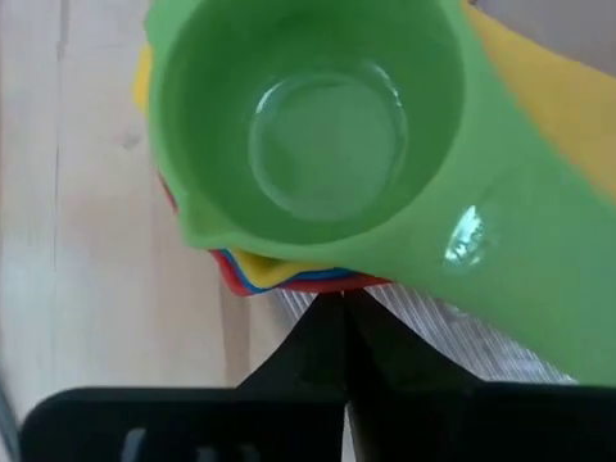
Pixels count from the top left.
How far are point (525,398) and point (204,333) from each other?
A: 25.7 cm
B: 14.5 cm
B: 14.5 cm
How far are point (326,338) and point (60,146) from each other?
A: 26.0 cm
B: 16.7 cm
B: 16.7 cm
How far are point (134,277) and point (131,176) from each other?
A: 9.3 cm
B: 4.3 cm
B: 4.3 cm
